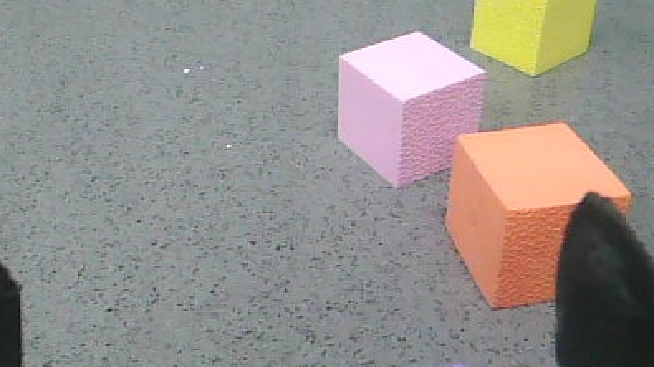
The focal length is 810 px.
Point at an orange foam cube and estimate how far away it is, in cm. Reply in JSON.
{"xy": [519, 179], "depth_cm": 37.0}
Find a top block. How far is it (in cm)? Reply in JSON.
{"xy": [533, 5], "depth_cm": 55.1}
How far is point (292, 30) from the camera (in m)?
0.642
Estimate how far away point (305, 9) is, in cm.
67.5
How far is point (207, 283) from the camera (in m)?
0.400
